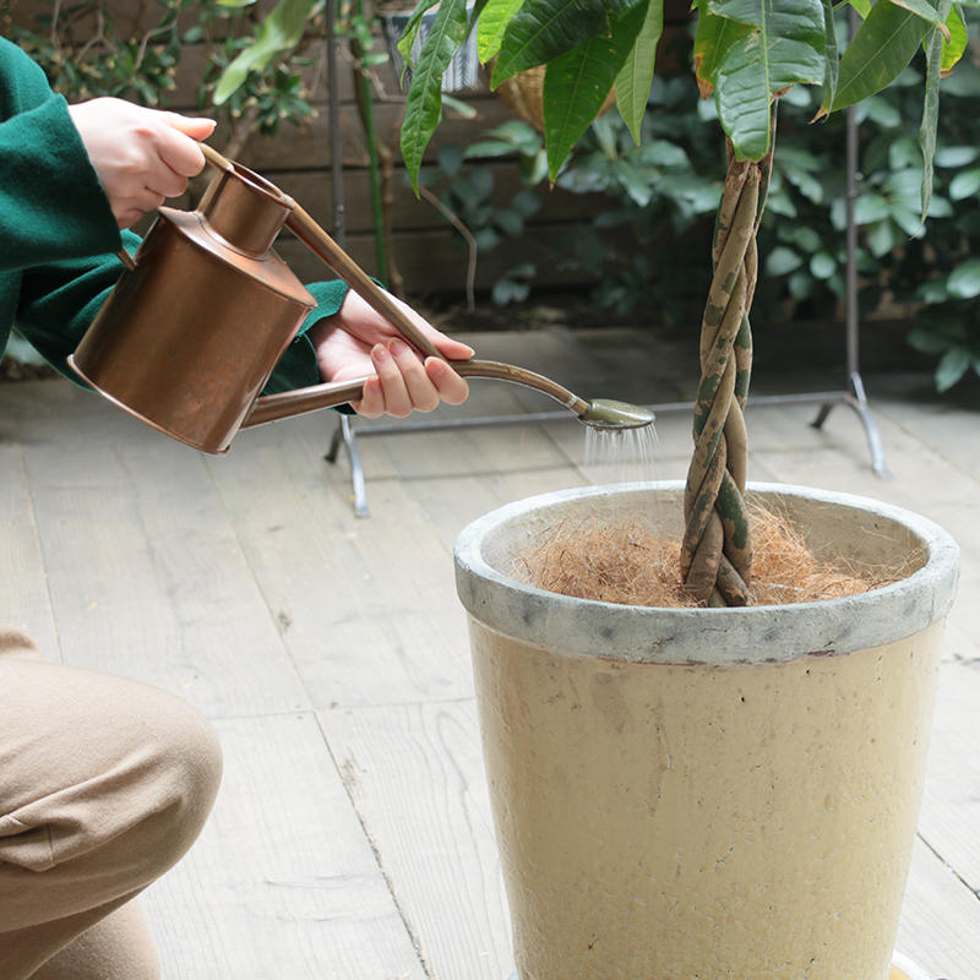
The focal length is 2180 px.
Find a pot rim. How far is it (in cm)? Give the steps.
Position in the image: (708, 624)
Endpoints: (458, 594), (951, 598)
Size in pixels = √((951 - 458)² + (598 - 594)²) = 493 px
True size ≈ 36.7 cm
Distance = focal length · true size / size in pixels = 2180 · 36.7 / 493 = 162.3 cm
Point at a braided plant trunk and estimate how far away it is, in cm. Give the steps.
Position in the image: (725, 402)
Endpoints: (711, 604), (729, 141)
Size in pixels = √((729 - 711)² + (604 - 141)²) = 463 px
True size ≈ 36.7 cm
Distance = focal length · true size / size in pixels = 2180 · 36.7 / 463 = 172.8 cm
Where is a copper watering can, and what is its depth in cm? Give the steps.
Position in the image: (240, 320)
Endpoints: (108, 300), (652, 418)
Size in pixels = √((652 - 108)² + (418 - 300)²) = 557 px
True size ≈ 40.8 cm
Distance = focal length · true size / size in pixels = 2180 · 40.8 / 557 = 159.7 cm
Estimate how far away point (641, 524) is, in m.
1.90
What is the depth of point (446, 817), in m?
2.32
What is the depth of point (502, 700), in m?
1.72
